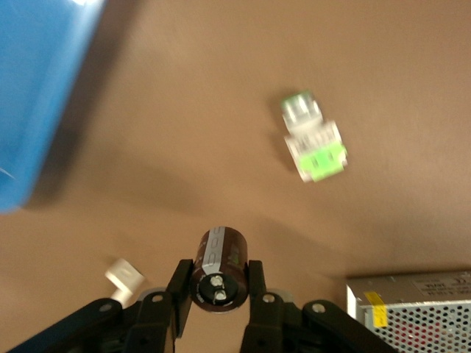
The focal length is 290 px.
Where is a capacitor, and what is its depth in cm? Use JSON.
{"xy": [218, 281], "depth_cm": 13.8}
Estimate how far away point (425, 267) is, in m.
0.260
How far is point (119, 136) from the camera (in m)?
0.243
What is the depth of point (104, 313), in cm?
10.5
